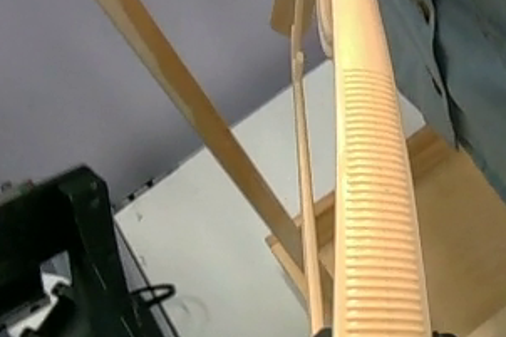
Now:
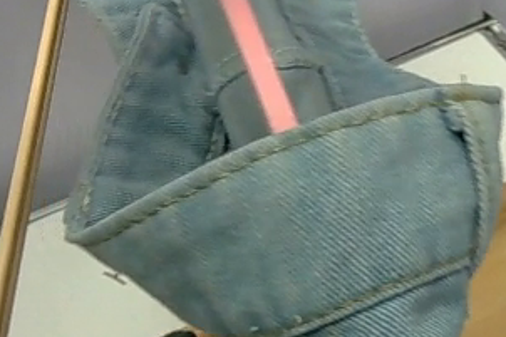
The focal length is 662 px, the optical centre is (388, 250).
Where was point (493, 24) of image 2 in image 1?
out of view
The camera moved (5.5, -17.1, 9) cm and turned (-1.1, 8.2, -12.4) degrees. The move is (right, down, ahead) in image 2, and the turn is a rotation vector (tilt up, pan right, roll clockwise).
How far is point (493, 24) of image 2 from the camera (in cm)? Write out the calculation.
In image 1: out of view, so can't triangulate
Depth ~ 86.5 cm
